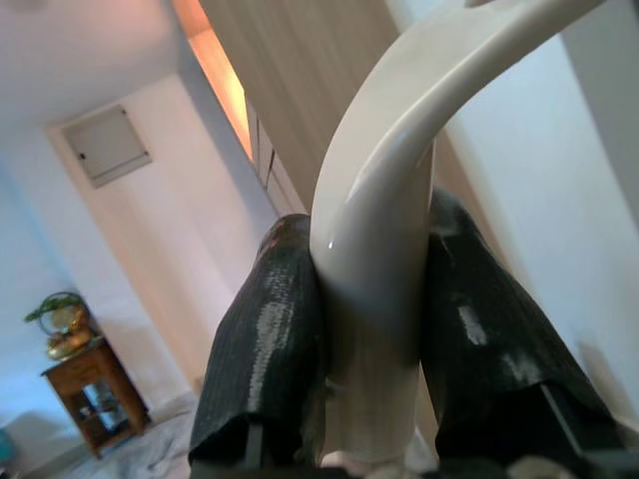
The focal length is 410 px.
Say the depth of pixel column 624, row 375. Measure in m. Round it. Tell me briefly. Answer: 0.90 metres.
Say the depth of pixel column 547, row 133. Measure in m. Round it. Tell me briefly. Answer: 0.80 metres.
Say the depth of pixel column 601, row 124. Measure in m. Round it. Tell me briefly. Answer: 0.70 metres.
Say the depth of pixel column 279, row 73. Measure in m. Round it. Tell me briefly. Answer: 1.06 metres.
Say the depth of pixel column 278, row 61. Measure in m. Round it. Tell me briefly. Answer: 1.06 metres.
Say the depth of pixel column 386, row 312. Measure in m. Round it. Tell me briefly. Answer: 0.07 metres.
